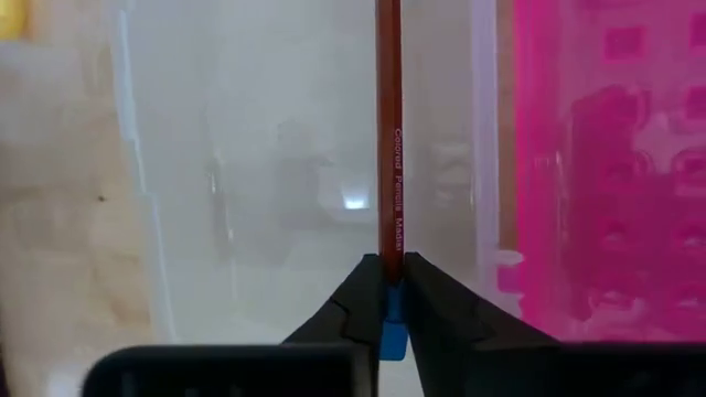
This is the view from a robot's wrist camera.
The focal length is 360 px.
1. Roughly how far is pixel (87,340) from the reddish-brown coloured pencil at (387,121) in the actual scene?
0.229 m.
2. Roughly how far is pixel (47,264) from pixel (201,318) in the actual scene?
0.122 m.
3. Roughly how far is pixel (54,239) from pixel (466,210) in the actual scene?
0.228 m.
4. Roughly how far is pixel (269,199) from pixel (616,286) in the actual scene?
0.114 m.
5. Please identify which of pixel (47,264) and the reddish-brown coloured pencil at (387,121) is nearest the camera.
The reddish-brown coloured pencil at (387,121).
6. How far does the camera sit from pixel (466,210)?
0.109 m.
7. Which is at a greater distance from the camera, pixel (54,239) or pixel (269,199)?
Pixel (54,239).
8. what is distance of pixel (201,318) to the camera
0.165 m.
